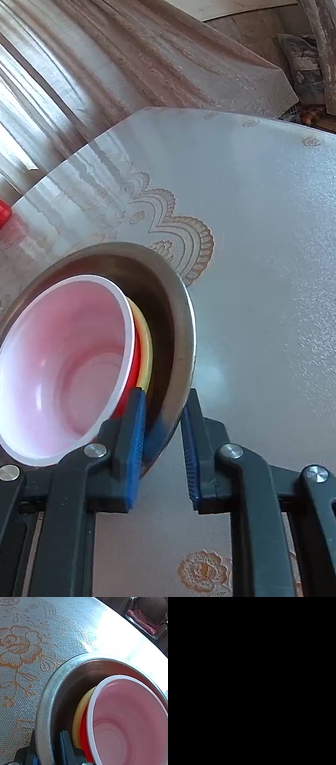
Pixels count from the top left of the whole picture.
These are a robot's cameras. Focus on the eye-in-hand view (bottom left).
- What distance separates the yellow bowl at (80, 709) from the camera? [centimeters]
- About 12.6 cm.
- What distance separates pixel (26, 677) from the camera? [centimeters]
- About 18.6 cm.
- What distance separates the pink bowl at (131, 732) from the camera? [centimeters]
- About 17.9 cm.
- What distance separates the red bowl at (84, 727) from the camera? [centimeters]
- About 11.2 cm.
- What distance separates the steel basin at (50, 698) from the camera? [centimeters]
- About 11.7 cm.
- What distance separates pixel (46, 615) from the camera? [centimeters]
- About 28.7 cm.
